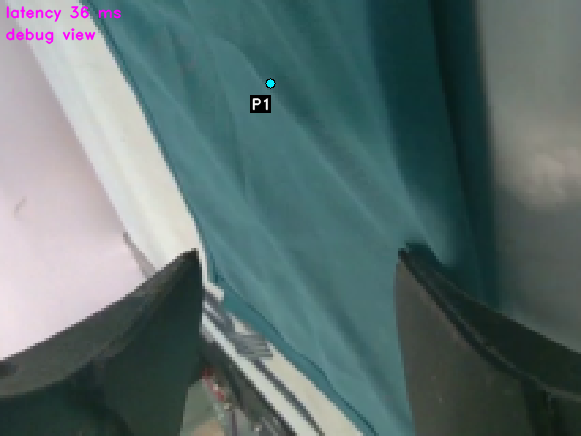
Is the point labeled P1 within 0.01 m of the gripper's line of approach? Nope.
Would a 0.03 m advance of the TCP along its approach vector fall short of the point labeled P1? Yep.
